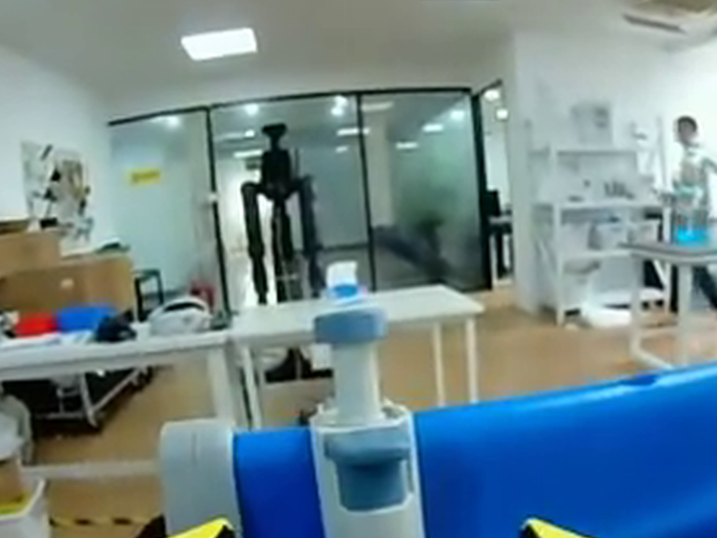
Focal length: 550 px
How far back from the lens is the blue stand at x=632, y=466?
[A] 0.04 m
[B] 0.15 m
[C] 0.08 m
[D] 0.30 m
[B] 0.15 m
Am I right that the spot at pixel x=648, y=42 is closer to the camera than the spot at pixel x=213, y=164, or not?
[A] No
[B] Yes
[B] Yes
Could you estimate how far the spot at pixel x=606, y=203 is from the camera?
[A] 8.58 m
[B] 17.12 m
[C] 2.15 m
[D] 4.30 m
[D] 4.30 m
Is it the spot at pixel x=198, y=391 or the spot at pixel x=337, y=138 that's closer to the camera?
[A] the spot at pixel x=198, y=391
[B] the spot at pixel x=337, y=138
[A] the spot at pixel x=198, y=391
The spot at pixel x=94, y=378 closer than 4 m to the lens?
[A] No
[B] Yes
[B] Yes
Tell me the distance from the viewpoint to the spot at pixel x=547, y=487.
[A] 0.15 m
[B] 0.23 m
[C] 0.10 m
[A] 0.15 m
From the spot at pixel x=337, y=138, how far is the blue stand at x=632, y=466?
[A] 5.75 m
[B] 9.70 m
[A] 5.75 m
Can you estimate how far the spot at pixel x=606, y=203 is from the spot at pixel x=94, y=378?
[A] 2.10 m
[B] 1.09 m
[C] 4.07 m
[C] 4.07 m
